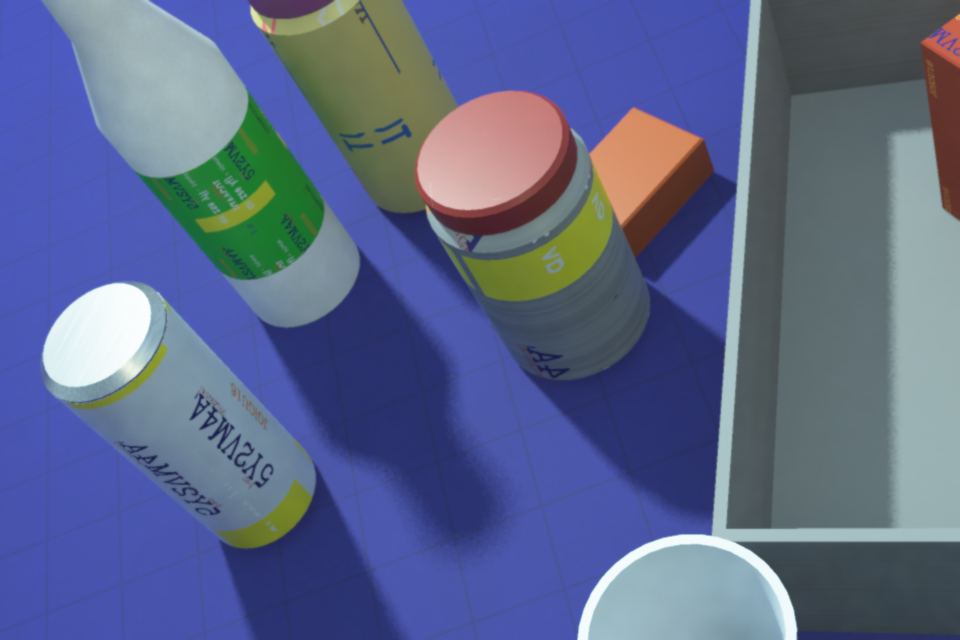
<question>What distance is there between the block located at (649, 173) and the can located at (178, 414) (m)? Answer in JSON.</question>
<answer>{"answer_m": 0.230}</answer>
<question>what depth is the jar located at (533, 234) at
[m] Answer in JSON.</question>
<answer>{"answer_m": 0.491}</answer>
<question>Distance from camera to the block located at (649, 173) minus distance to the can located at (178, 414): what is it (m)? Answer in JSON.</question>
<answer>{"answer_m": 0.089}</answer>
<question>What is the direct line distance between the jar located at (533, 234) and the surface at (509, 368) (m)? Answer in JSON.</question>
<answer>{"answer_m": 0.109}</answer>
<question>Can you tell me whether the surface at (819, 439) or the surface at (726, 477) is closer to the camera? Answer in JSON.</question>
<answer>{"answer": "surface at (726, 477)"}</answer>
